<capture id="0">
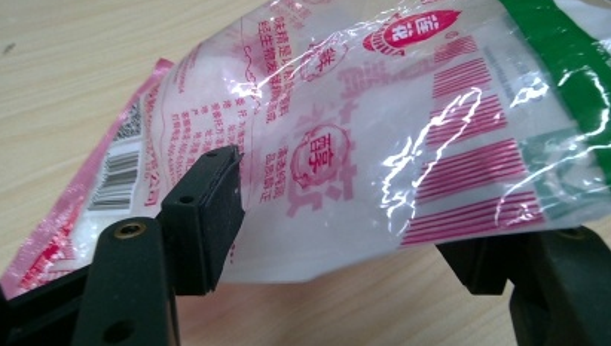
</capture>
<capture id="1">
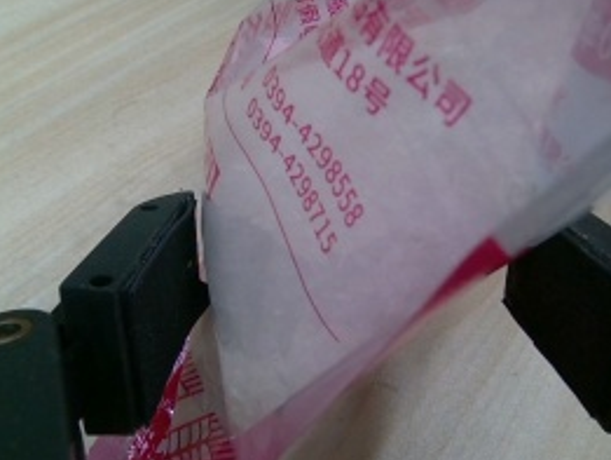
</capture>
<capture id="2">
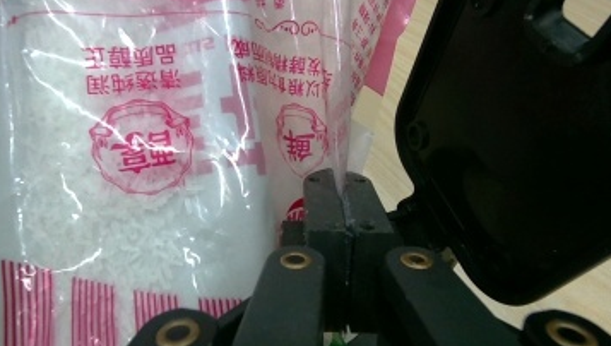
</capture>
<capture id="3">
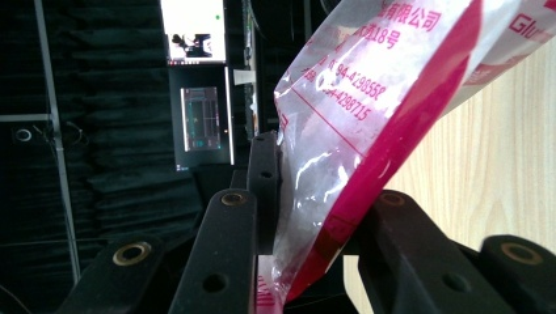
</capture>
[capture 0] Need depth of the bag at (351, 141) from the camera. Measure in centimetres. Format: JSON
{"result_cm": 8.1}
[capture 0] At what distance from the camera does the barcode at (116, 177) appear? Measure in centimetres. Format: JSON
{"result_cm": 15.8}
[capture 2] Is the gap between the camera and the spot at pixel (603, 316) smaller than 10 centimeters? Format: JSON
{"result": false}
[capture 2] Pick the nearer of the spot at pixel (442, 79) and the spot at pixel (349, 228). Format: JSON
{"result": "spot at pixel (349, 228)"}
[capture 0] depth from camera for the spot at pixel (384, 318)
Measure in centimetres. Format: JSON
{"result_cm": 13.2}
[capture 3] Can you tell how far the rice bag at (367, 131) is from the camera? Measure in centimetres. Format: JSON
{"result_cm": 6.8}
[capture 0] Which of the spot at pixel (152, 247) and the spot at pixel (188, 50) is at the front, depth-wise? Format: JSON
{"result": "spot at pixel (152, 247)"}
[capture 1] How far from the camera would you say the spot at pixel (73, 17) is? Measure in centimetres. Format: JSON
{"result_cm": 17.3}
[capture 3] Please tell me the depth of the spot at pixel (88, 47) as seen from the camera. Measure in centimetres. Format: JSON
{"result_cm": 186.8}
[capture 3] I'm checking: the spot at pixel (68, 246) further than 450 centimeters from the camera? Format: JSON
{"result": false}
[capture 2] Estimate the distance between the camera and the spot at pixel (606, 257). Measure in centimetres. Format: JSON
{"result_cm": 7.4}
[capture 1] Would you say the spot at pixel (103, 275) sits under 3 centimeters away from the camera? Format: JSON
{"result": false}
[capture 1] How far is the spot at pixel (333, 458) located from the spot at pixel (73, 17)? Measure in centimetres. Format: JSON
{"result_cm": 16.0}
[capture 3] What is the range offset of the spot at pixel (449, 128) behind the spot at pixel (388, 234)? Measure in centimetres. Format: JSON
{"result_cm": 21.7}
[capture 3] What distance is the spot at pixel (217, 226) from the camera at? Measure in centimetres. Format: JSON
{"result_cm": 6.5}
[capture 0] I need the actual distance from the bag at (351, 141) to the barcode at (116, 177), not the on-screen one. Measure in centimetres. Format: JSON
{"result_cm": 12.9}
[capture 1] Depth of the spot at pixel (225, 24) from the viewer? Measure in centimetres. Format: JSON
{"result_cm": 18.8}
